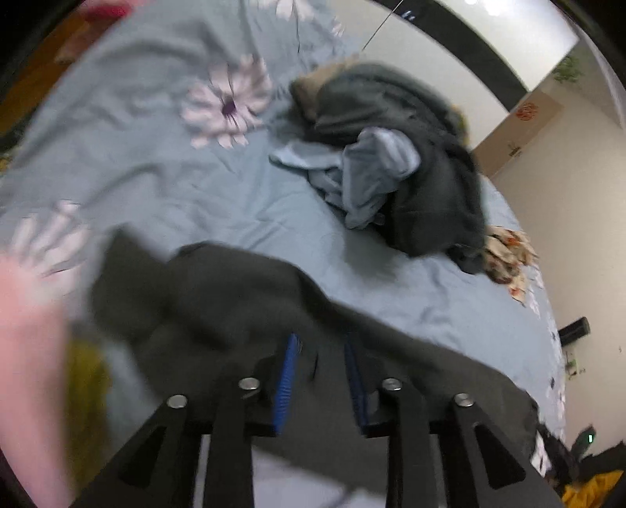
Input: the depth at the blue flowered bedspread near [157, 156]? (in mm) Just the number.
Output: 181
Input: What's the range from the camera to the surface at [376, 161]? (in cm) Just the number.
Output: 25.3
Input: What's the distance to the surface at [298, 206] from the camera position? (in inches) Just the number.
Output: 10.4
